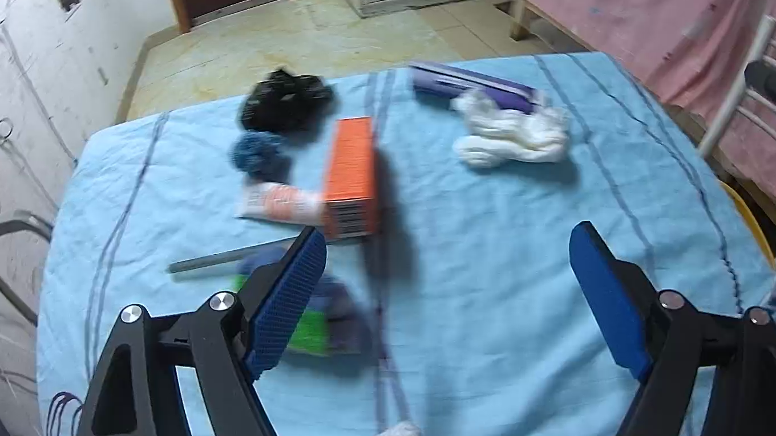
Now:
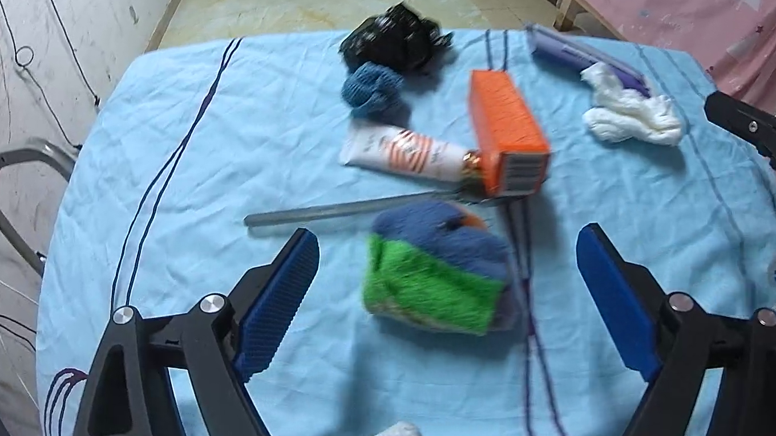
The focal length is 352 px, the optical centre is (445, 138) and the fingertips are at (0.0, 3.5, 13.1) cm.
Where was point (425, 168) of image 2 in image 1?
[293, 216]
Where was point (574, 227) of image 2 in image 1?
[435, 257]
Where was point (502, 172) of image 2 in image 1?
[333, 219]
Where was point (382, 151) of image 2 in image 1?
[263, 204]
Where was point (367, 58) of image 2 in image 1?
[252, 124]
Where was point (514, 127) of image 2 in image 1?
[346, 176]
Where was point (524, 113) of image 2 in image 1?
[364, 159]
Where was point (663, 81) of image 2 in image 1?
[564, 90]
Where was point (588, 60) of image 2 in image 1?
[463, 87]
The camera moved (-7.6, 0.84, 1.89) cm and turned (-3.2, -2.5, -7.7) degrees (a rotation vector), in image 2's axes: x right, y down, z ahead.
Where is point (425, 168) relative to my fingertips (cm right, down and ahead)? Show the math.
Match in image 1: (293, 216)
Lens distortion: too large to triangulate
Depth by eye ~ 17.8 cm
Right of the camera = (x - centre x) * depth / focal length = (425 - 445) * 17.8 / 352 = -1.0 cm
Down from the camera = (y - centre y) * depth / focal length = (168 - 138) * 17.8 / 352 = 1.5 cm
From the fingertips = (right, down, depth) - fingertips = (-1.0, 1.5, 17.8) - (0.0, 3.5, 13.1) = (-1.0, -2.0, 4.7) cm
Would the fingertips close on that exact spot? no
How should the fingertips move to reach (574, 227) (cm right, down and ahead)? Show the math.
Match in image 1: (435, 257)
Lens distortion: too large to triangulate
Depth by eye ~ 17.5 cm
Right of the camera ~ 6.9 cm
Down from the camera ~ 4.8 cm
From the fingertips = (right, down, depth) - fingertips = (6.9, 4.8, 17.5) - (0.0, 3.5, 13.1) = (6.9, 1.3, 4.4) cm
Would the fingertips close on that exact spot? no
